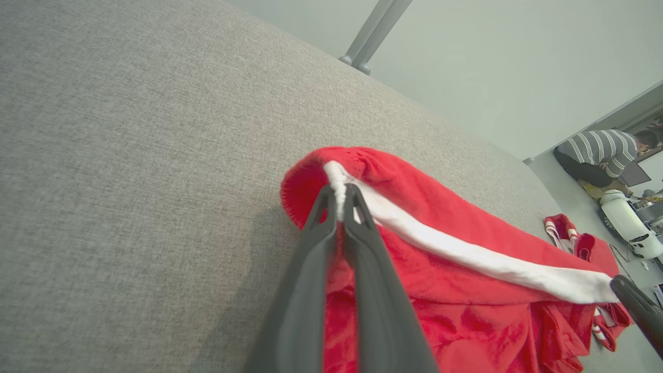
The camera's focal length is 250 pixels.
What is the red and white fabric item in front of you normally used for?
Wearing as clothing
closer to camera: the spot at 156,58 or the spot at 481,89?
the spot at 156,58
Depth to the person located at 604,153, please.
213.2 centimetres
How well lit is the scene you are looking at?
Brightly and evenly lit
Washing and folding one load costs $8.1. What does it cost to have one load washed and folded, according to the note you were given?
$8.1
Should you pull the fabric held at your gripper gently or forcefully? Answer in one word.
Gently
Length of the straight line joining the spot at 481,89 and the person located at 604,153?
238.2 centimetres
